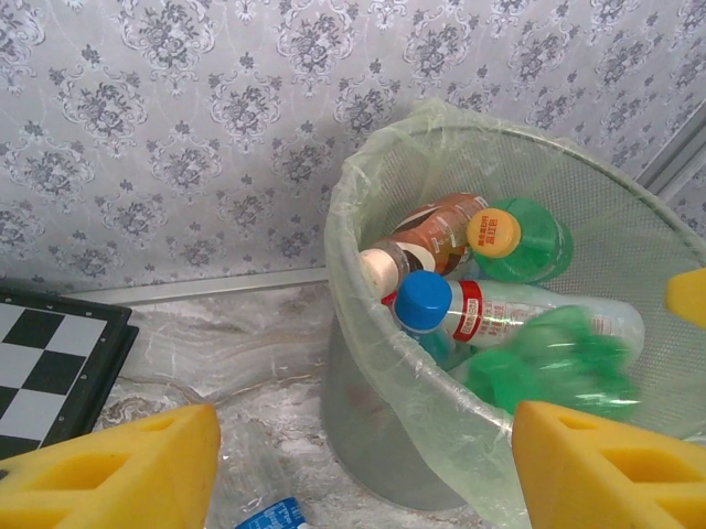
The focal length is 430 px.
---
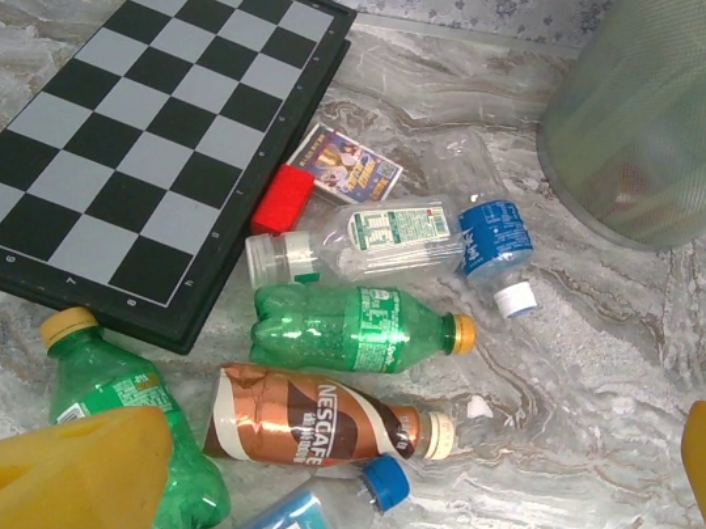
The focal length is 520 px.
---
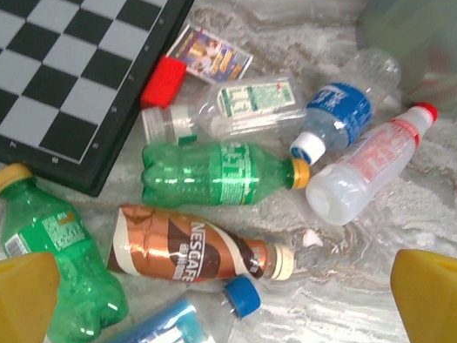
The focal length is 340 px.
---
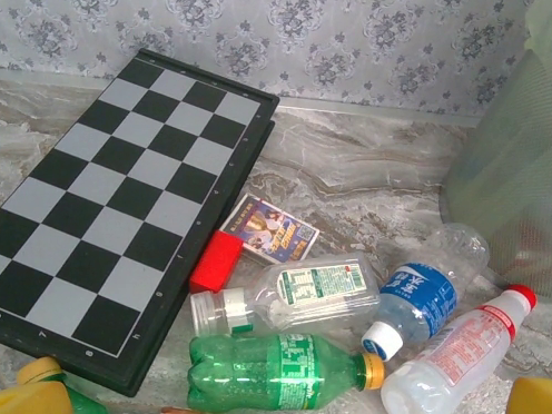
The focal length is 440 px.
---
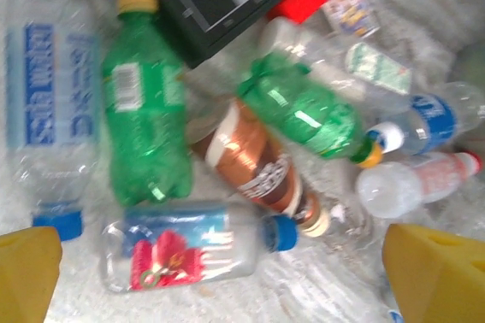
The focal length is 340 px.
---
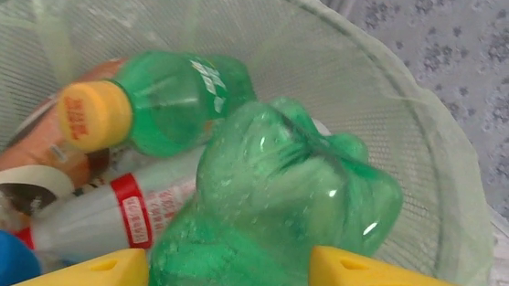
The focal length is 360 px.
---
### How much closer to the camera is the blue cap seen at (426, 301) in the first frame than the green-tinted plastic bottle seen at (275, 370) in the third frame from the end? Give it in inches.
3.8 inches

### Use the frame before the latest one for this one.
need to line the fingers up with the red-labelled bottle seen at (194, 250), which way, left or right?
left

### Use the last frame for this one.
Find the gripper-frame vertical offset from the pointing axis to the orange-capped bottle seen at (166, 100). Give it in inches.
0.3 inches up

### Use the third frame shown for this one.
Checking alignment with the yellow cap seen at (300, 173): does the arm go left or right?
right

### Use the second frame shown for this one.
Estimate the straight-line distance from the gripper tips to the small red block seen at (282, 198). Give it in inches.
roughly 13.4 inches

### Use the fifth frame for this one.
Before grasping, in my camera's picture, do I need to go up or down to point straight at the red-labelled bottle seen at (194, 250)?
down

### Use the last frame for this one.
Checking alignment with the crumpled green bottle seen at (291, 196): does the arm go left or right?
right

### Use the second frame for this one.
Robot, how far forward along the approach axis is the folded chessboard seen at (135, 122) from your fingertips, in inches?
roughly 12.6 inches

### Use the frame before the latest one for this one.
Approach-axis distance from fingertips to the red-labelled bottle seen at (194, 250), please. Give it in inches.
roughly 4.3 inches

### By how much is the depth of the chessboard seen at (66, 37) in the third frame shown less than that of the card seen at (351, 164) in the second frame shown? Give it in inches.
4.1 inches

